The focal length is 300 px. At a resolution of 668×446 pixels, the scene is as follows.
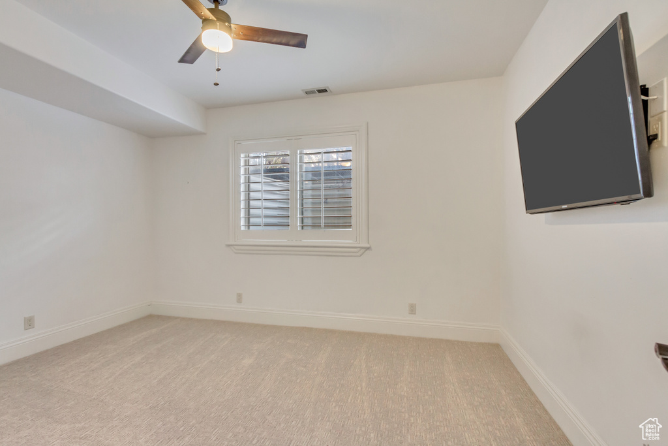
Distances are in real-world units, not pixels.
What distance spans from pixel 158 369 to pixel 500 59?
3.88 metres

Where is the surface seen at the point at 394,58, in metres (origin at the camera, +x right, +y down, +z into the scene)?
(0.53, -1.43, 2.59)

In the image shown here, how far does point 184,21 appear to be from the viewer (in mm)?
2088

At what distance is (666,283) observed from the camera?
41.2 inches

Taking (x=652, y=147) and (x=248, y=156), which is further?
(x=248, y=156)

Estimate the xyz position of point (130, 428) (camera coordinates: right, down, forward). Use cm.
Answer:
(-118, 119, 173)

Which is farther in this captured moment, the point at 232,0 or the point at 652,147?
the point at 232,0

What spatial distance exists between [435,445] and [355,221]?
6.83 feet

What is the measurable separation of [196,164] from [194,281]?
148 centimetres

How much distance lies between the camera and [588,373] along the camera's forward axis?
1490mm

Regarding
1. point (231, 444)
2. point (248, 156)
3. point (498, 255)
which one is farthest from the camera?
point (248, 156)

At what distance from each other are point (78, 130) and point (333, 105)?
2668mm

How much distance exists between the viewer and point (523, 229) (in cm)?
235

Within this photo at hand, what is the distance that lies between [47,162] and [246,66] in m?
2.10

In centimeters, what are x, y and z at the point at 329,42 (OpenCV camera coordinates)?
(-4, -142, 234)

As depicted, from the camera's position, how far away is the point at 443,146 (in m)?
3.04

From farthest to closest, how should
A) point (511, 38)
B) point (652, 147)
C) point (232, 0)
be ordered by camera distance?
1. point (511, 38)
2. point (232, 0)
3. point (652, 147)

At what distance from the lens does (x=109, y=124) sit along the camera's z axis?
11.1 feet

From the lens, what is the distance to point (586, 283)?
4.96 feet

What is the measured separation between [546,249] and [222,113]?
362 centimetres

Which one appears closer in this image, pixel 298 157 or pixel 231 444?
pixel 231 444

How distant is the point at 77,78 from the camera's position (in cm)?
228

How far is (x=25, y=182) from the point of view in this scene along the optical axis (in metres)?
2.66
